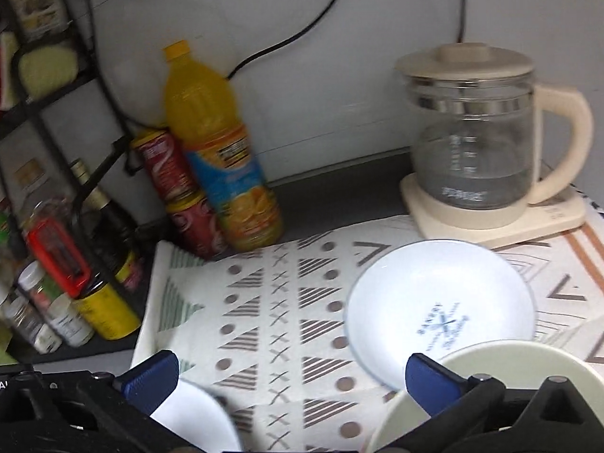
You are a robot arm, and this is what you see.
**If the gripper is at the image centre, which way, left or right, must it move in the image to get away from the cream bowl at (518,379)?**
left

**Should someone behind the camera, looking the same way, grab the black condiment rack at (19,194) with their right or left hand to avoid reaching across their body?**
left

